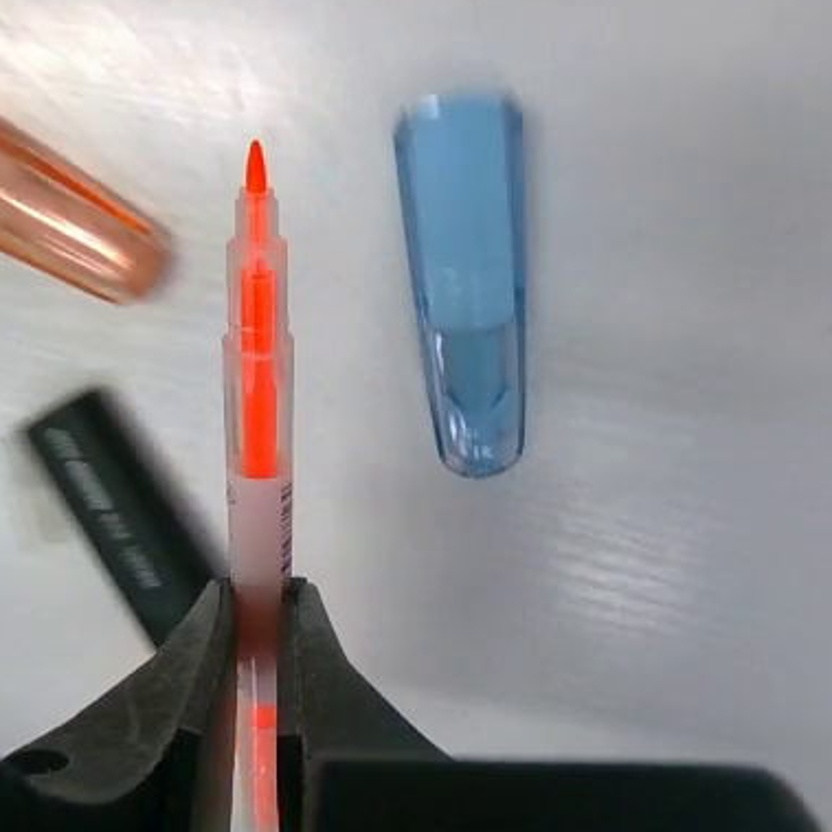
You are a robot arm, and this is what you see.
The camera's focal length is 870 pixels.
The 3D distance between the blue cap seen at 459,145 and the marker seen at 255,343 comes to 9 cm.
Physically, the blue cap is about 9 cm in length.
The marker seen at 255,343 has a depth from the camera of 12 cm.
The distance from the camera to the blue cap is 18 cm.
